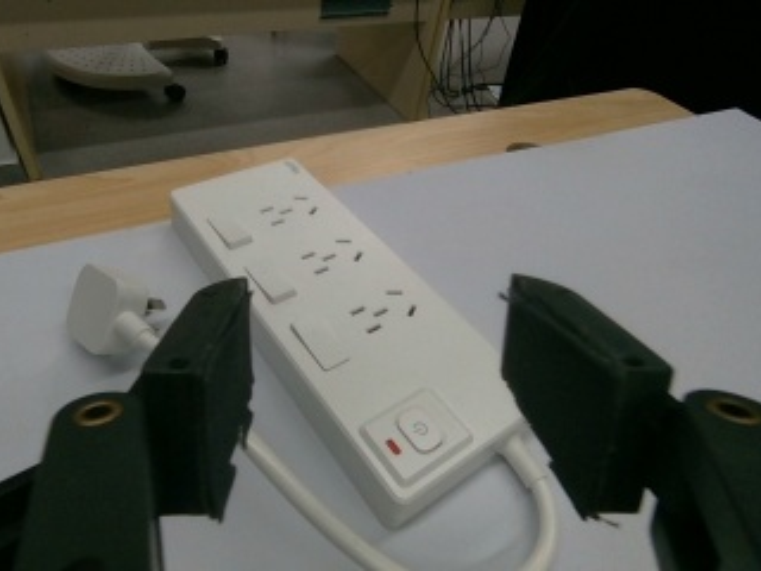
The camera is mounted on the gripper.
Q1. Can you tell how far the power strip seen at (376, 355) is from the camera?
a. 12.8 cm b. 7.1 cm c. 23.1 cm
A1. c

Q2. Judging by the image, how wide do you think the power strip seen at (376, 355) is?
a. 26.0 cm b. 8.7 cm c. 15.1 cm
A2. b

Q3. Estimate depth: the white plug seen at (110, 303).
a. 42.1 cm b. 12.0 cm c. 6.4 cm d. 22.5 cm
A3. d

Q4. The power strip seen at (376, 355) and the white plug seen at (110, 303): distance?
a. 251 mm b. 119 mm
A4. b

